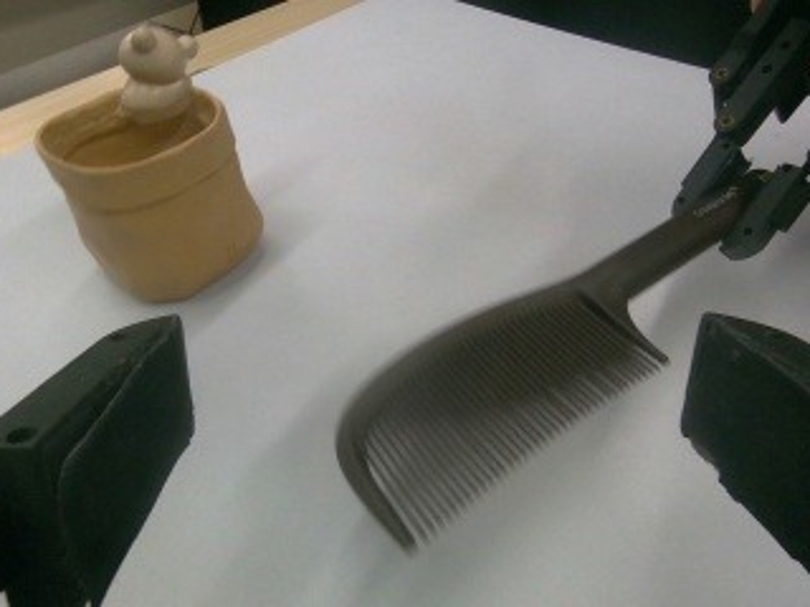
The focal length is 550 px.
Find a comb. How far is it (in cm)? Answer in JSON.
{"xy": [502, 380], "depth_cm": 17.5}
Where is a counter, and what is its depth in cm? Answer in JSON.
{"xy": [411, 163], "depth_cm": 35.2}
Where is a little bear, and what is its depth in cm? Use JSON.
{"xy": [155, 69], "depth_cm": 23.4}
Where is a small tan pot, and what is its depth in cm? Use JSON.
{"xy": [155, 201], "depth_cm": 22.0}
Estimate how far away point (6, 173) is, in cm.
32.8
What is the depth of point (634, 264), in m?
0.199
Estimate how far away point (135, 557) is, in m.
0.184
